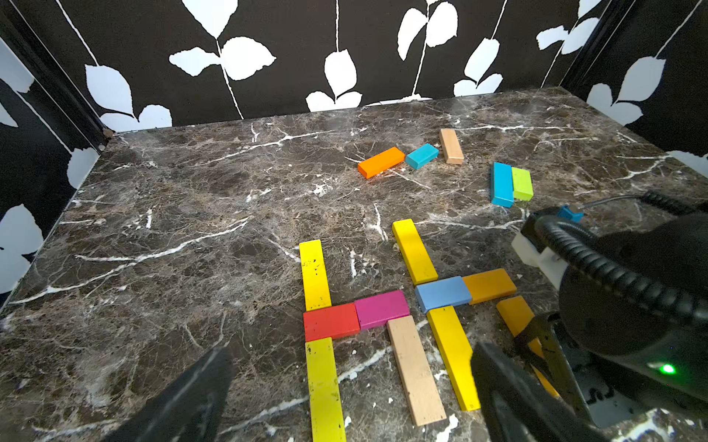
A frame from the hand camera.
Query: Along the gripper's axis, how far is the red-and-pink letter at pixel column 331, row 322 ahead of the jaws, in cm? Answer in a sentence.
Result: Looking down the gripper's axis, the fingertips are behind the red-and-pink letter at pixel column 331, row 322 by 13.3 centimetres.
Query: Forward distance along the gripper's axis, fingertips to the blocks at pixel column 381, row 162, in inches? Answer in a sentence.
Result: Only counting the approach direction, the blocks at pixel column 381, row 162 is forward of the fingertip plane by 15.0 inches.
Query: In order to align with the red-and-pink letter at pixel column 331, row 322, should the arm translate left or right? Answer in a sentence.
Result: To line up with the red-and-pink letter at pixel column 331, row 322, the gripper must shift left.
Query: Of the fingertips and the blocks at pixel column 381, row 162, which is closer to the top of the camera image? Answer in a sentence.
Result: The blocks at pixel column 381, row 162 is nearer the top of the camera image than the fingertips.
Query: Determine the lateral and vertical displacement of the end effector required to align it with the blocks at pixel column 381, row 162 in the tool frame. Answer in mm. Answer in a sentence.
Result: The in-plane displacement from the gripper axis to the blocks at pixel column 381, row 162 amounts to 61 millimetres right and 37 millimetres down.
